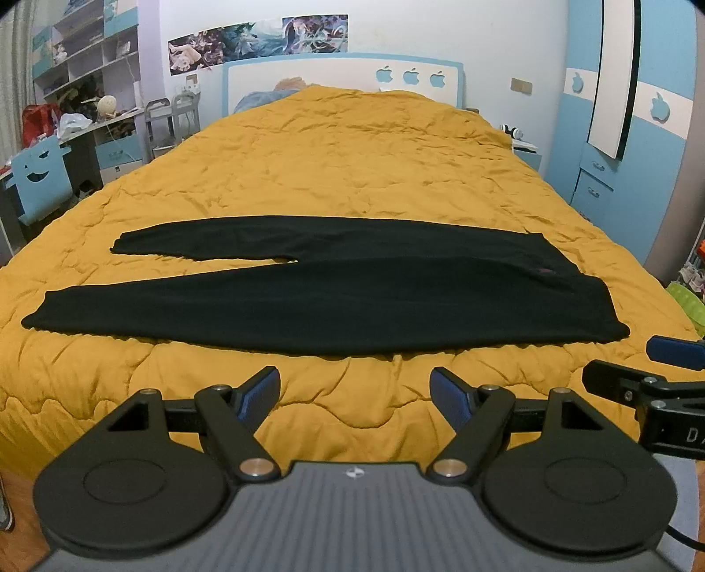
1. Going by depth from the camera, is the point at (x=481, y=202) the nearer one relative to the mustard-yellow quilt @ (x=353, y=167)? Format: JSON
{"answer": true}
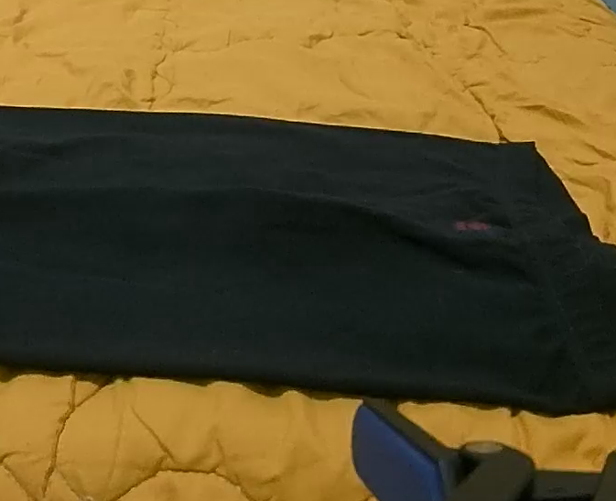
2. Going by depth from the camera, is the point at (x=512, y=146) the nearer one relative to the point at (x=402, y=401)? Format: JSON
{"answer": false}
